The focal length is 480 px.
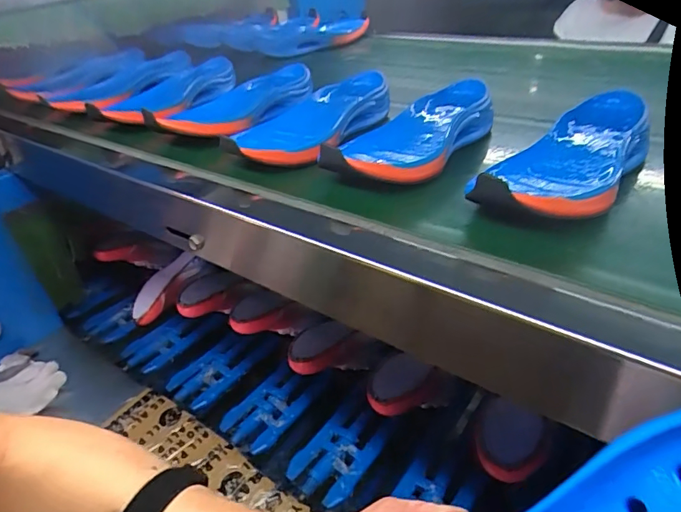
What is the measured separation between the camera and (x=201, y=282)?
0.902 meters

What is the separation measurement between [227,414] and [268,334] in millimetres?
161

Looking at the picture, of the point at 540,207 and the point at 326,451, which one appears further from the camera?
the point at 326,451

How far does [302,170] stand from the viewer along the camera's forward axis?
0.503 meters

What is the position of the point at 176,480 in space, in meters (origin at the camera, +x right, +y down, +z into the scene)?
(-0.103, 0.141, 0.303)

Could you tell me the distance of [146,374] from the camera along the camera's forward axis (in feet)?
2.780

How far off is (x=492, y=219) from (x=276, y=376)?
0.532 metres

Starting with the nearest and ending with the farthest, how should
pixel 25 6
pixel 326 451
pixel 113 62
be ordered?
pixel 326 451 → pixel 25 6 → pixel 113 62

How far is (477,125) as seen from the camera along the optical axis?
1.688 feet

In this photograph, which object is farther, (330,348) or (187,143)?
(330,348)

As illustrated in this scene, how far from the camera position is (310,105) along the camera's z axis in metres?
0.585

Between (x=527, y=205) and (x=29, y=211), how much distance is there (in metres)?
0.839

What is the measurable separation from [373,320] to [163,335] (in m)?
0.627

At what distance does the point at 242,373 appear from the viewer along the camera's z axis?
83.3cm

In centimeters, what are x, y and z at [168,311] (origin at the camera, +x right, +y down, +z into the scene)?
(-33.6, 10.9, 94.1)

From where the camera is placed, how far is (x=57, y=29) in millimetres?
821

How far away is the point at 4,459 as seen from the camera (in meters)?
0.288

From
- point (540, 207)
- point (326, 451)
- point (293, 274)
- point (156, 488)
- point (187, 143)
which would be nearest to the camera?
point (156, 488)

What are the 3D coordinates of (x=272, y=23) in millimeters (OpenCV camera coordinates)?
(-152, -522, 1085)

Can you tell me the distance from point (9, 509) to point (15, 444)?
0.037 meters

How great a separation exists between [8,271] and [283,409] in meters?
0.539

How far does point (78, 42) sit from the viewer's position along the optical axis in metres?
0.859

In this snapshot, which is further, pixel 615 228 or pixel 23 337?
pixel 23 337
